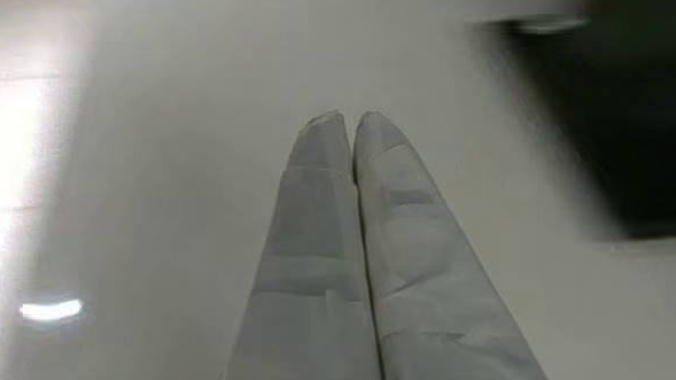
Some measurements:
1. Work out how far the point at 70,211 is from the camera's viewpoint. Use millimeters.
479 mm
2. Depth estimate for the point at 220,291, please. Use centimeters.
42.4 cm
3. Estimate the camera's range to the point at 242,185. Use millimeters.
494 mm
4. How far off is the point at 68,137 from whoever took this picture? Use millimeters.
536 mm
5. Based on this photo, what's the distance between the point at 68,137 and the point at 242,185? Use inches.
5.7 in
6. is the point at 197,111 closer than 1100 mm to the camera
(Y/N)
Y
